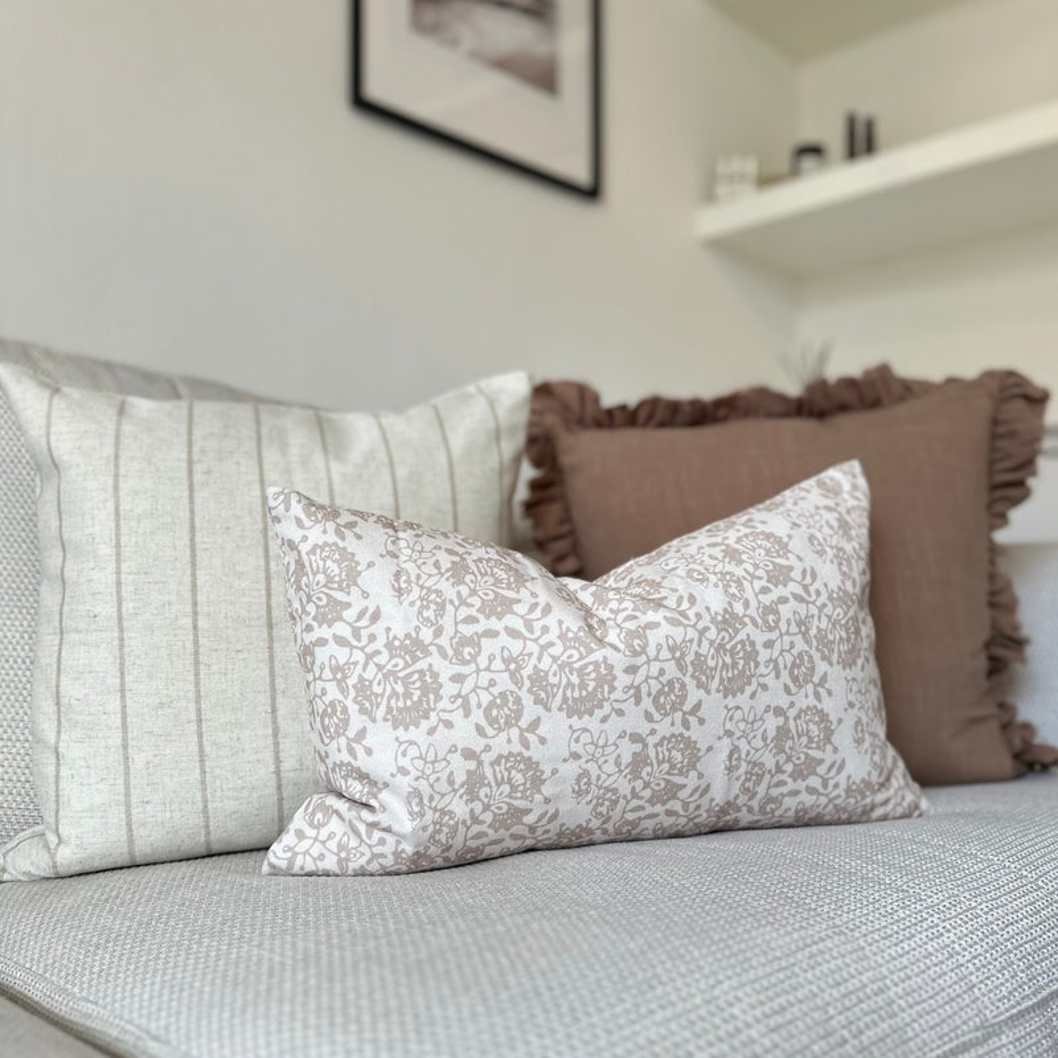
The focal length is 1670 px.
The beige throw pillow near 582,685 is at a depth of 4 ft.
